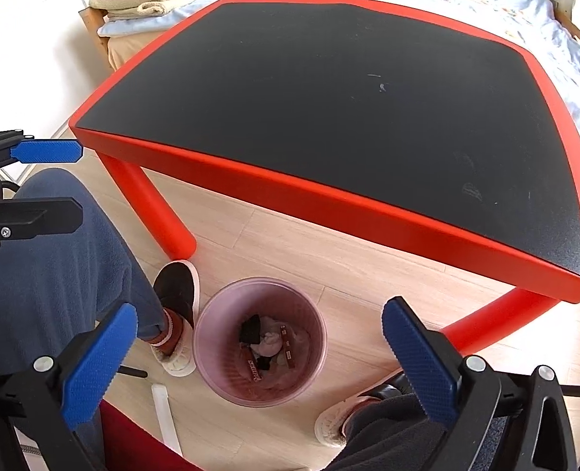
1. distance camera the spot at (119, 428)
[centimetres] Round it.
24
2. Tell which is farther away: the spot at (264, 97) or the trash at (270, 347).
trash at (270, 347)
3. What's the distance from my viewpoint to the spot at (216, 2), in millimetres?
517
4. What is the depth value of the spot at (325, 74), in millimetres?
309
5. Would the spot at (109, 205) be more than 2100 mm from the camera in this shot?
no
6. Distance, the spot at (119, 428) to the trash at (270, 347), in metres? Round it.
0.37
